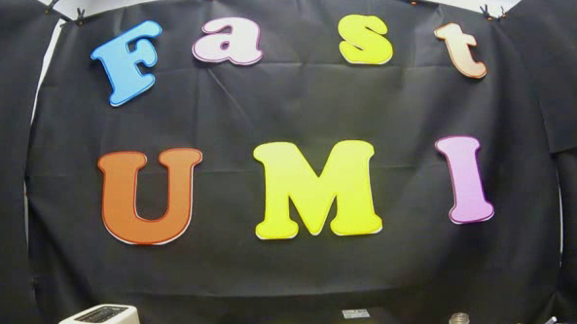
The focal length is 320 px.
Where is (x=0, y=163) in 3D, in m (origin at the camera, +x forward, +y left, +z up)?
(0.578, 0.776, 0.035)

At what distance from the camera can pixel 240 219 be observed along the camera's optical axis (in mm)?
779

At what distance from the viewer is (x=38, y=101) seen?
2.453 ft

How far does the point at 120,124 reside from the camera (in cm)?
83.4

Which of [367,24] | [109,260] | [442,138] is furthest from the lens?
[367,24]

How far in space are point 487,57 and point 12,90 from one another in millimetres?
1557

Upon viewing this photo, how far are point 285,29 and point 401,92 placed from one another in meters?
0.436

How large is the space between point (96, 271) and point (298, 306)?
0.572m

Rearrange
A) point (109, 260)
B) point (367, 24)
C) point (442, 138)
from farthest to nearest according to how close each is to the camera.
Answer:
point (367, 24), point (442, 138), point (109, 260)

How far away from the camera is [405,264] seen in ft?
2.458

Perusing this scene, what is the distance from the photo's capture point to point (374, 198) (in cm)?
81.9

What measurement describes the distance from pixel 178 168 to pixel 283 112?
13.53 inches

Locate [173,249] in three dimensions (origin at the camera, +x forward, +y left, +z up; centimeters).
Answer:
(74.0, 29.9, -25.5)

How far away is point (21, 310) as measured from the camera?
528mm

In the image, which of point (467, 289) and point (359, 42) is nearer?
point (467, 289)

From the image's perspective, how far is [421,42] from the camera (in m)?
0.970

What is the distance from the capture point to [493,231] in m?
0.755

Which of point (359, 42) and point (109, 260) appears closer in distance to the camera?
point (109, 260)

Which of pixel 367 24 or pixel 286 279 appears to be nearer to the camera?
pixel 286 279

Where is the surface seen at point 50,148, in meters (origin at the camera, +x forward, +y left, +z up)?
(0.739, 0.709, 0.078)

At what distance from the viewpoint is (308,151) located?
2.810 ft

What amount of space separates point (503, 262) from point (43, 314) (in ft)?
4.581

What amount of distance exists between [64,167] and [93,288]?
41.5 cm
